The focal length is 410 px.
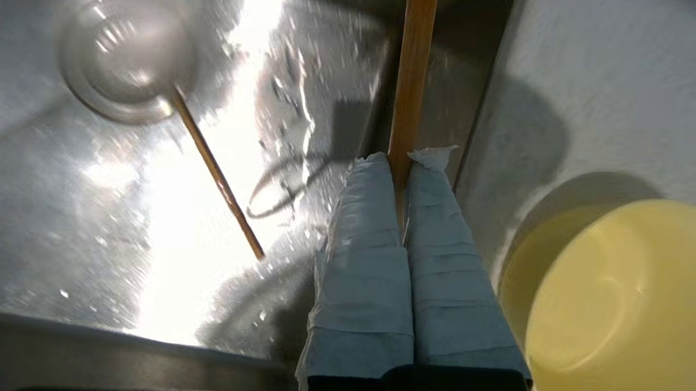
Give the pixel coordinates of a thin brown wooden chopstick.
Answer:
(415,68)

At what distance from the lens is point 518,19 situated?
22.6cm

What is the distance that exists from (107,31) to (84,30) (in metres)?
0.019

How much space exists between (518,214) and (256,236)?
27.5 centimetres

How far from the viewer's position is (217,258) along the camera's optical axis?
42.1cm

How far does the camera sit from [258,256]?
42.6cm

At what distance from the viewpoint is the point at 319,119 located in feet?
1.387

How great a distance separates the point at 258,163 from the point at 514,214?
269 mm

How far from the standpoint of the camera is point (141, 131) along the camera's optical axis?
399 millimetres

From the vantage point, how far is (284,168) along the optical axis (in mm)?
423

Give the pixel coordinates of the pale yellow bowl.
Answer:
(633, 307)

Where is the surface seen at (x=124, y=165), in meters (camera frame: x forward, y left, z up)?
(0.400, 0.218, 0.030)

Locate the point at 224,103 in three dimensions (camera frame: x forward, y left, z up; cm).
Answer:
(40.9, 12.3, 9.2)

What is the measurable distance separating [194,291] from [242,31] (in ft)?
0.882

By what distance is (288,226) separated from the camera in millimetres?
429

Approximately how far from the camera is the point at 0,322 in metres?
0.388
